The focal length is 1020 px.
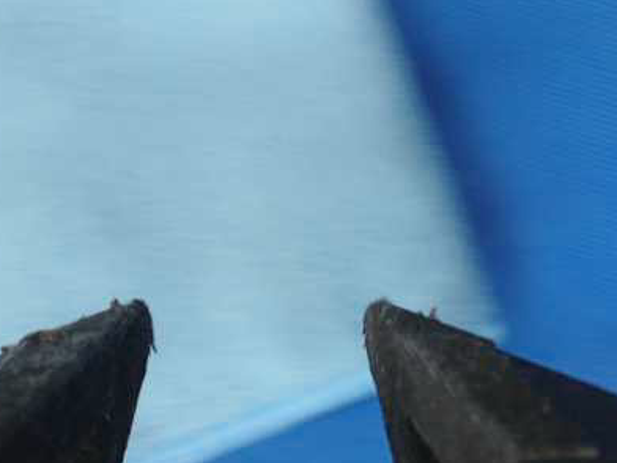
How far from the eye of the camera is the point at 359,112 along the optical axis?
9.63 inches

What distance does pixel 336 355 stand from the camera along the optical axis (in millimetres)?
238

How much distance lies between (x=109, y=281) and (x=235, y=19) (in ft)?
0.228

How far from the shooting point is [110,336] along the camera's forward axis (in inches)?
5.41

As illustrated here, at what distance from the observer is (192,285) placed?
242 millimetres

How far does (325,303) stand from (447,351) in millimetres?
118

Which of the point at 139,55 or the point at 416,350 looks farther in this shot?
the point at 139,55

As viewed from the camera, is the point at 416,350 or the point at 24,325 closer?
the point at 416,350

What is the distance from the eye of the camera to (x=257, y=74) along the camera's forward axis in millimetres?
247

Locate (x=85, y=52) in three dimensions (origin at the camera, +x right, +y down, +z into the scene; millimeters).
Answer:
(-54, -43, 249)

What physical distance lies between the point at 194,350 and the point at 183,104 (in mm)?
59

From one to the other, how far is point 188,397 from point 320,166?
6.3 cm

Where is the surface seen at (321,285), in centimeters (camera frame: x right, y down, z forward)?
(0.3, 1.3, 24.0)

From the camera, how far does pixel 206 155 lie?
245 mm

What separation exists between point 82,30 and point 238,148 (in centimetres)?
4.8

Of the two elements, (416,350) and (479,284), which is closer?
(416,350)

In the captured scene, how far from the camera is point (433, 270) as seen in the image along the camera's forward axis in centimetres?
24.0

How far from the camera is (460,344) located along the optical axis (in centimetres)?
12.5

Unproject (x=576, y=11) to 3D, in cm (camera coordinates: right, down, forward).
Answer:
(6.3, -5.1, 24.5)

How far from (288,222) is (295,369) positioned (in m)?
0.035

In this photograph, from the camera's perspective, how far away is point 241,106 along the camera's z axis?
0.806 ft
